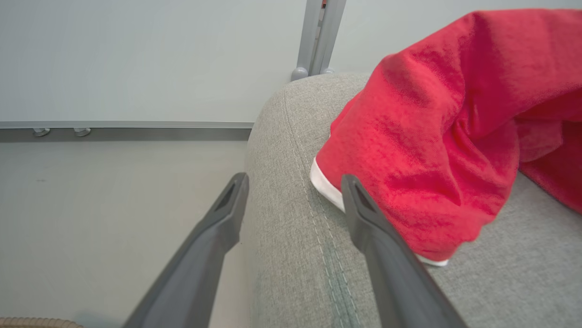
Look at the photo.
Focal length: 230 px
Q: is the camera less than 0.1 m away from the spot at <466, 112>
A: No.
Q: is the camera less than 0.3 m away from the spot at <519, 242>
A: Yes.
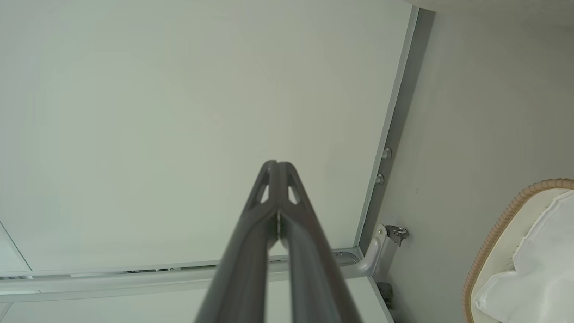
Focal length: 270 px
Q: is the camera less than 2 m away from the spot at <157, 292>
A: Yes.
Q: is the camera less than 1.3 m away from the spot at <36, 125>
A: Yes.
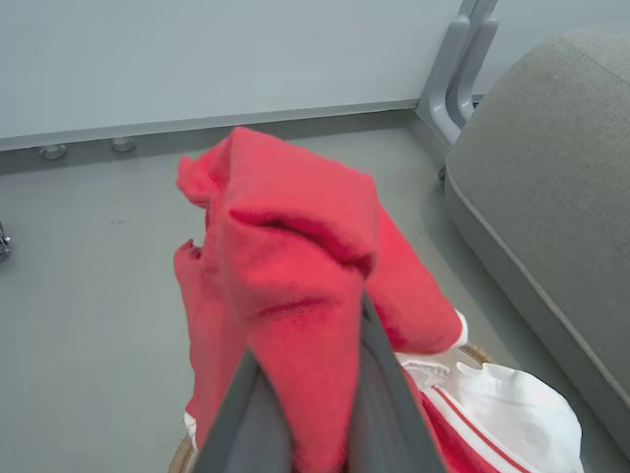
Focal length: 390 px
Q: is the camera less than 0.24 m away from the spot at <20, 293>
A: No.
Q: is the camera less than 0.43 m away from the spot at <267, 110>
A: No.
